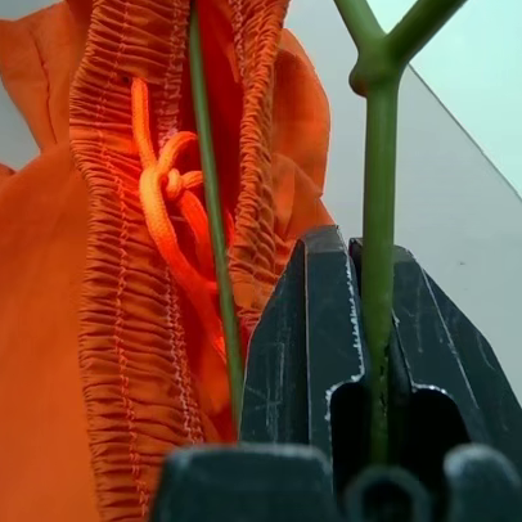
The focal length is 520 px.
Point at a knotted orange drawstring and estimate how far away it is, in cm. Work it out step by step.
Pixel: (163, 187)
Endpoints: (146, 222), (206, 214)
Size in pixels = sqrt((206 - 146)^2 + (222 - 214)^2) = 61 px
Actual size: about 1.4 cm
Distance from the camera = focal length * actual size / size in pixels = 520 * 1.4 / 61 = 11.9 cm
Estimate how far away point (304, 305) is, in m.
0.071
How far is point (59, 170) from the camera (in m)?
0.221
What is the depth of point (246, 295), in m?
0.104
